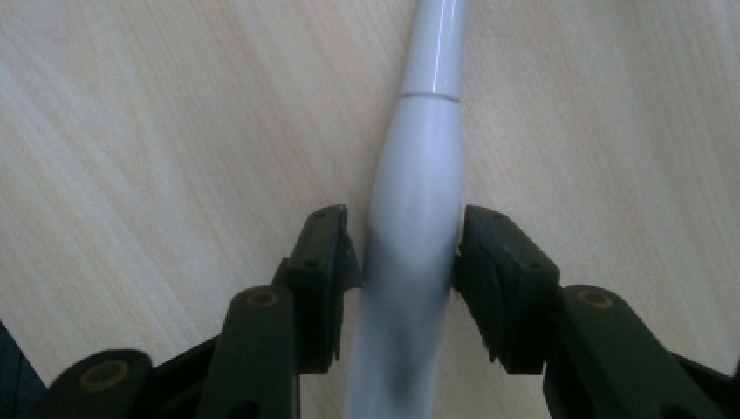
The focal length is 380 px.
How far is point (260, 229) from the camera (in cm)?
11.7
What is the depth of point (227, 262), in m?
0.119
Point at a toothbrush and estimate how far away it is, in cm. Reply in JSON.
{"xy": [414, 203], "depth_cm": 8.6}
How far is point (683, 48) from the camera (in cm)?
11.0
